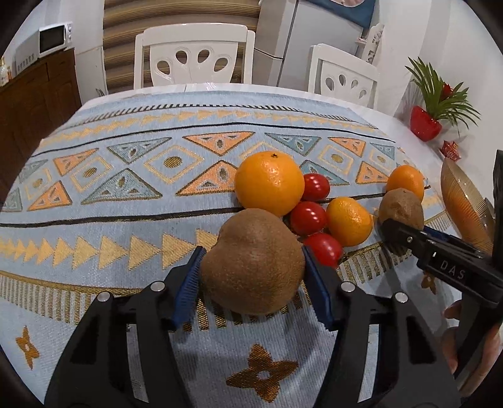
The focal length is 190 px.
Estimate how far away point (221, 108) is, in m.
0.262
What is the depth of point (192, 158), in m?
0.190
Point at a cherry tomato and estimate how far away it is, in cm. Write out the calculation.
Location: (308, 217)
Edges: (289, 218), (327, 218)
Apparent span = 327 - 289 = 38 px
Real span ~ 3.0 cm
Distance from the camera = focal length * real span / apparent span = 190 * 3.0 / 38 = 15.0 cm
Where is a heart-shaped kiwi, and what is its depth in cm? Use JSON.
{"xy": [253, 267], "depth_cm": 8.3}
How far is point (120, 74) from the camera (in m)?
1.106
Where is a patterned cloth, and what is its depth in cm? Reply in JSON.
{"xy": [125, 188], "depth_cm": 15.3}
